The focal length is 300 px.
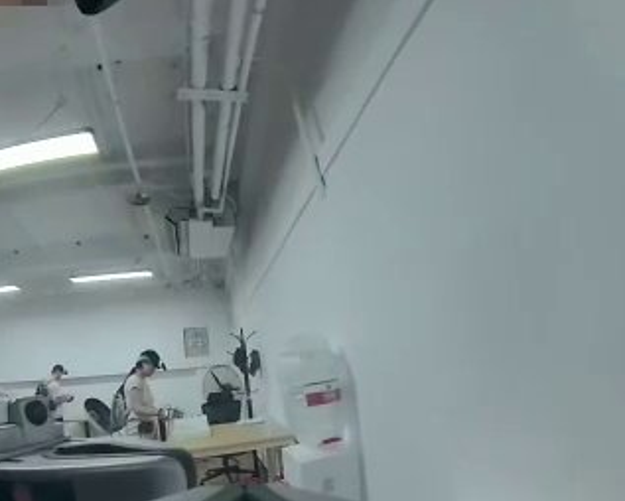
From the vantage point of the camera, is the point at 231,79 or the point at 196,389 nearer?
the point at 231,79

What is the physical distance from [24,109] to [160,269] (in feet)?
10.218

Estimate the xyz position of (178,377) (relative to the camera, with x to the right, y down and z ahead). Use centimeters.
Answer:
(-235.9, 221.0, 460.7)

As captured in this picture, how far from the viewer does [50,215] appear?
115.66 inches

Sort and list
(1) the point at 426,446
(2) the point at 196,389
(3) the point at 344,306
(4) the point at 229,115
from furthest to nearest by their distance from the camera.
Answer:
(2) the point at 196,389 → (4) the point at 229,115 → (3) the point at 344,306 → (1) the point at 426,446

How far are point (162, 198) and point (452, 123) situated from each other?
312.1 cm

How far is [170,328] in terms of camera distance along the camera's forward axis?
15.597ft

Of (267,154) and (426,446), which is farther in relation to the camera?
(267,154)

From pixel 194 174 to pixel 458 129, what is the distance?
1.975m

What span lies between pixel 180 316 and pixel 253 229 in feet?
9.343

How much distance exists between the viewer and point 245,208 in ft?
10.921

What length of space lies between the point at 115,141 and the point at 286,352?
2.669 meters

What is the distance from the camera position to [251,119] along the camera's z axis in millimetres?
2689

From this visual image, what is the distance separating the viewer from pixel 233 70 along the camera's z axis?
57.12 inches

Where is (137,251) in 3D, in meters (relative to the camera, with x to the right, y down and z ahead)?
(-2.668, -0.101, 4.174)

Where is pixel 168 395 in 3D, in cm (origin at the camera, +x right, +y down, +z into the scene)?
(-252.3, 251.6, 444.5)

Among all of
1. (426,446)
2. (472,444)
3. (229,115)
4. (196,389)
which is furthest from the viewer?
(196,389)

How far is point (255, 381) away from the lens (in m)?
3.222

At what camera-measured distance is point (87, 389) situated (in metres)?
3.802

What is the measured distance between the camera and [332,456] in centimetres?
104.0

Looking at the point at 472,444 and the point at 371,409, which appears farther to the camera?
the point at 371,409

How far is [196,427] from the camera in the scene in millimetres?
2035

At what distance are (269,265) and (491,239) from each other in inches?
81.23
